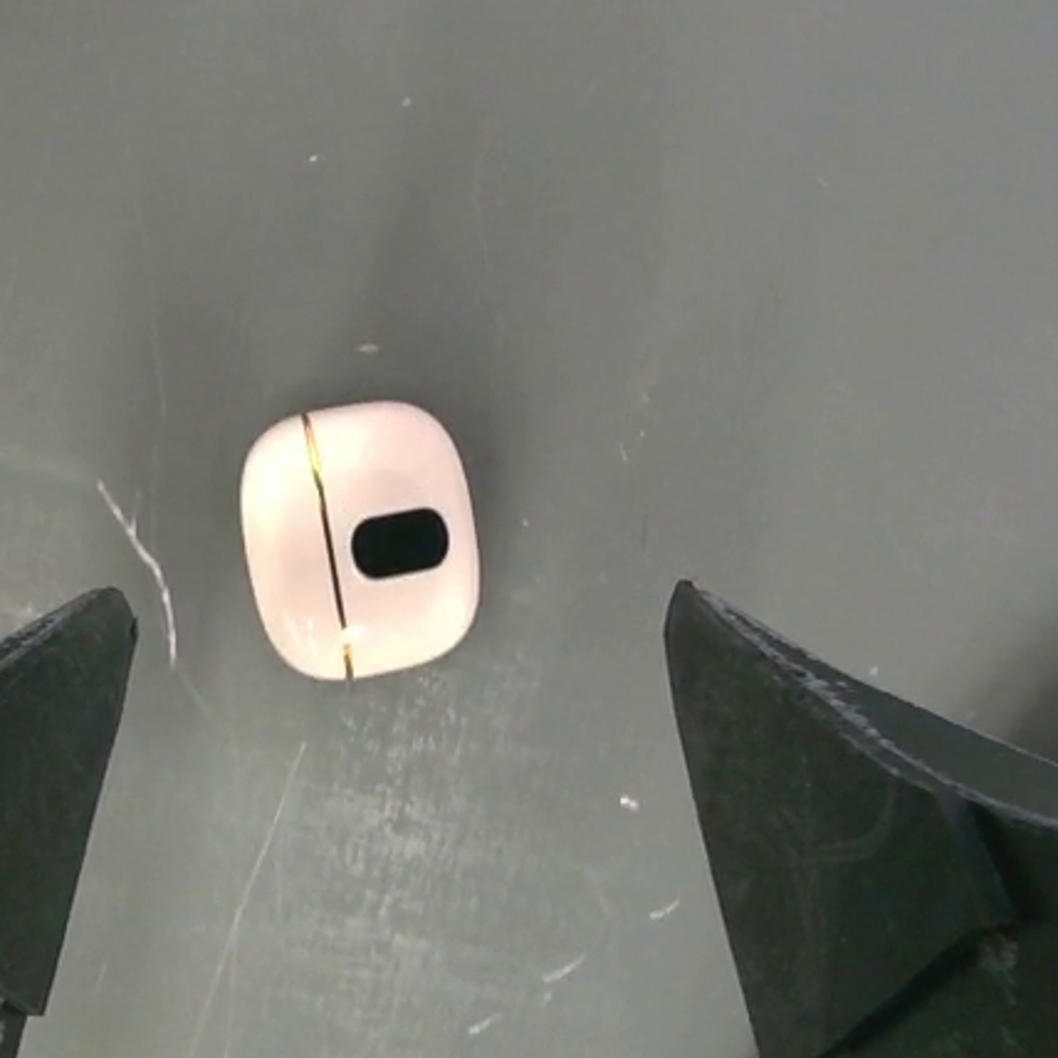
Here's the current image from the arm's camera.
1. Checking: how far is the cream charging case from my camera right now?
About 7.2 in.
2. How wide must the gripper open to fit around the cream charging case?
Approximately 1.7 in.
